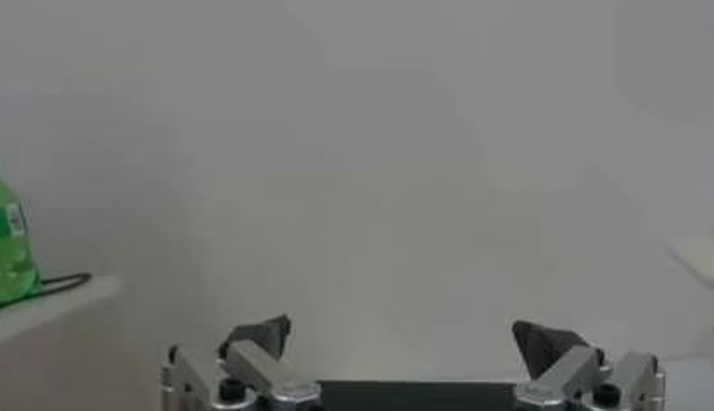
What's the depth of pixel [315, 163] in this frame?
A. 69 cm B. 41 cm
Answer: A.
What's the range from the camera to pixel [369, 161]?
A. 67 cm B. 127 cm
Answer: A.
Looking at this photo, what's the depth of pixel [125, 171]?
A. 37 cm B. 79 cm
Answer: B.
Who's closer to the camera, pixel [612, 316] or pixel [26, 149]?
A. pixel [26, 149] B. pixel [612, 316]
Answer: B.
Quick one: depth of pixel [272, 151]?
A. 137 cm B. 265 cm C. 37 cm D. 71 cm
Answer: D.
